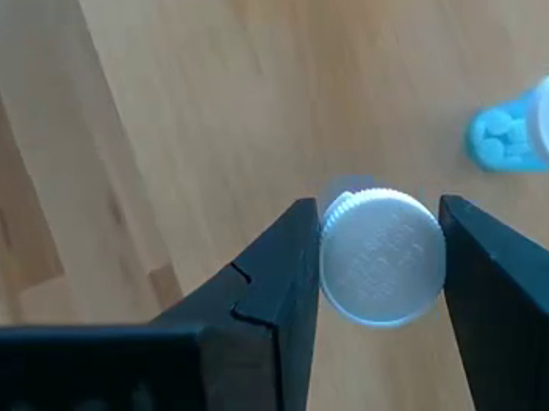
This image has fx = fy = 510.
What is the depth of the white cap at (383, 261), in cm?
9.8
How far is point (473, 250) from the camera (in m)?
0.082
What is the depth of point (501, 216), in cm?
17.2
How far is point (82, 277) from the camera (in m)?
0.302
